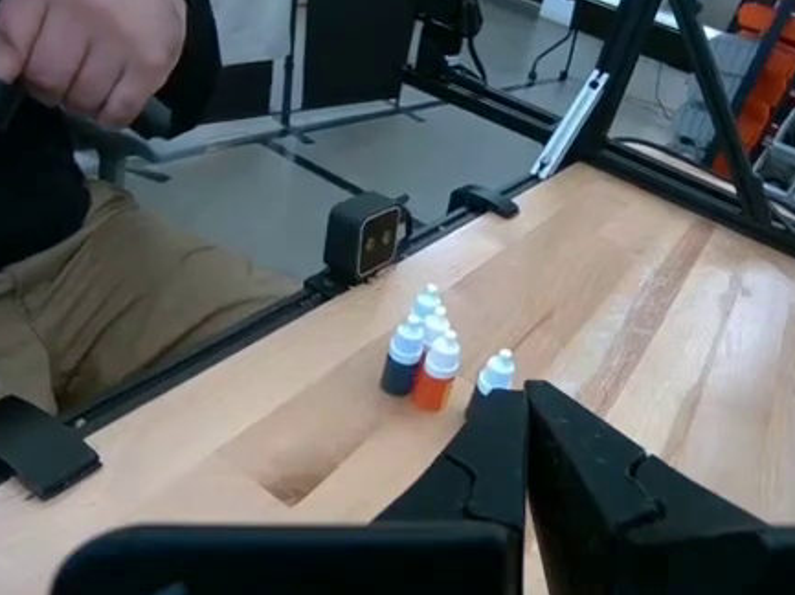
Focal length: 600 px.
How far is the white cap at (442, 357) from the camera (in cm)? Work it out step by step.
Actual span ≈ 2.5 cm
Edge pixels: (439, 379), (446, 332)
Span in pixels = √((446 - 439)² + (379 - 332)²) = 48 px
Depth = focal length × actual span / span in pixels = 600 × 2.5 / 48 = 31.2 cm
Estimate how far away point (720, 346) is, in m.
0.465
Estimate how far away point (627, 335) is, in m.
0.445
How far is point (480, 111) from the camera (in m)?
0.804
